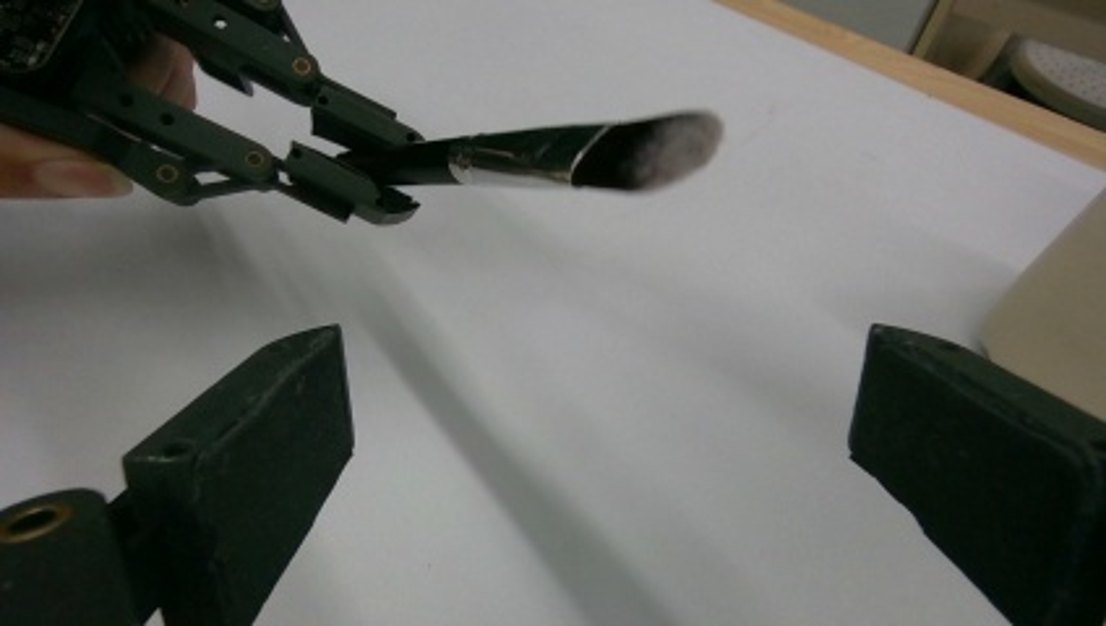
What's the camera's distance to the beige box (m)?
~0.187 metres
